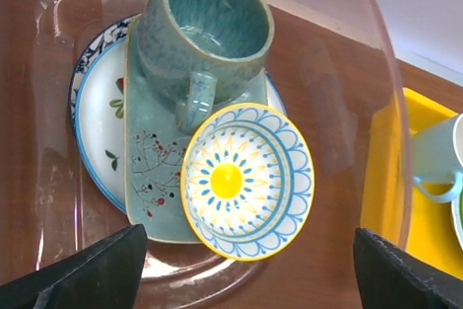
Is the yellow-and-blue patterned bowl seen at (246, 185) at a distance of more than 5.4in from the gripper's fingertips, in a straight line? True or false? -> true
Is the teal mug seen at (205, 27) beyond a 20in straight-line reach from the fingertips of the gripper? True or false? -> false
